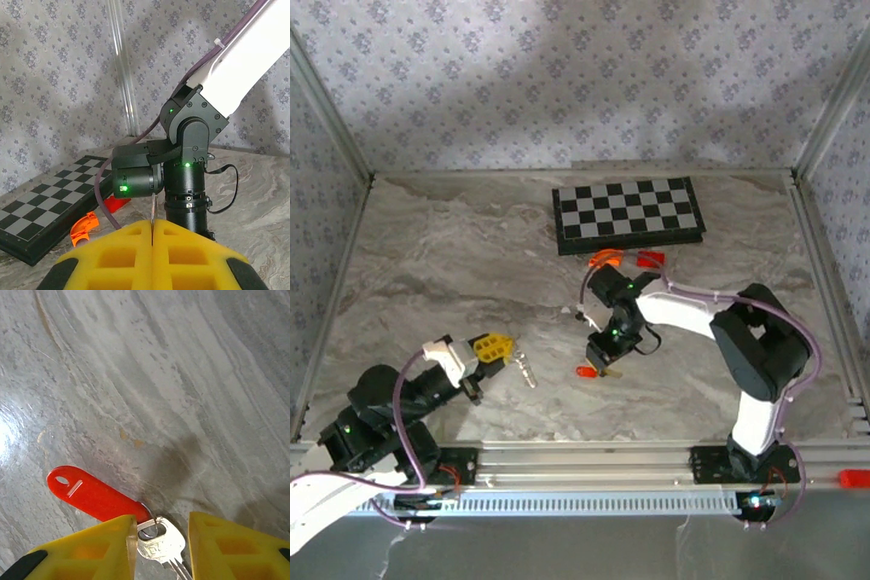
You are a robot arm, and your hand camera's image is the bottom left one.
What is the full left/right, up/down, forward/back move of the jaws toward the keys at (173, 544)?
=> right: 0.5 cm, down: 1.8 cm, forward: 0.6 cm
